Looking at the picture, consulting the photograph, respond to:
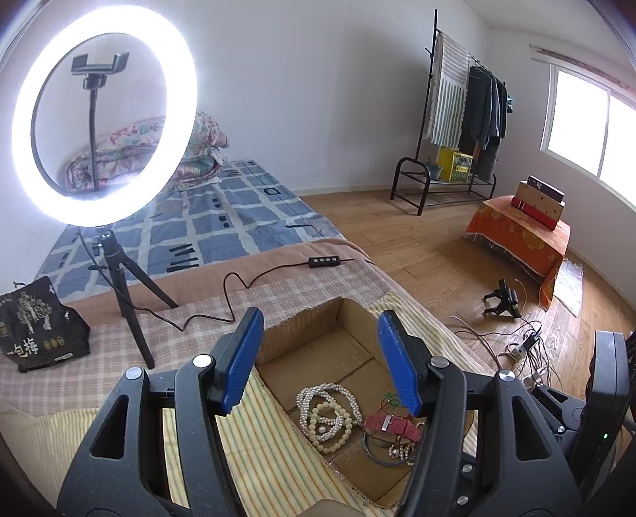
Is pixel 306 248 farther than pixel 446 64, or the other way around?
pixel 446 64

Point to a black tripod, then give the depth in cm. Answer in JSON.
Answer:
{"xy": [123, 286], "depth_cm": 25.4}

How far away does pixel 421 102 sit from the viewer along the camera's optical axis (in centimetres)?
177.9

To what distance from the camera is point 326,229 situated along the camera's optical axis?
69.7 centimetres

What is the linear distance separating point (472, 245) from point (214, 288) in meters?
1.56

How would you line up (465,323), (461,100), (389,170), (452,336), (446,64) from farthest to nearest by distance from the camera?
1. (389,170)
2. (461,100)
3. (446,64)
4. (465,323)
5. (452,336)

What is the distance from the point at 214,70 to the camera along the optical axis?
3.337ft

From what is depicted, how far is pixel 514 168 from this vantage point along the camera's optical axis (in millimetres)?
2061

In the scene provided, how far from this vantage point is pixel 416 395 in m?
0.07

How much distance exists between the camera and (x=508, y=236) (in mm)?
1172

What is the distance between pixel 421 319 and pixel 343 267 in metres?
0.20

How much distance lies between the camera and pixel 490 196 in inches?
92.86

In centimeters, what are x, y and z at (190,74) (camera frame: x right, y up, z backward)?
(-12.5, 17.1, -16.8)

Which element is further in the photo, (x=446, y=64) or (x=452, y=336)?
(x=446, y=64)

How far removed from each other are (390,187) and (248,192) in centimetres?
157.3

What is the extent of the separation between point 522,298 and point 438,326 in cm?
107.5

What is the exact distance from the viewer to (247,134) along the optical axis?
1346mm

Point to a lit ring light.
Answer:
(105, 119)

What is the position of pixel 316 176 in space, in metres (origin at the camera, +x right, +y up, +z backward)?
(-0.018, 0.551, -1.749)

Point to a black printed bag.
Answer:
(38, 324)
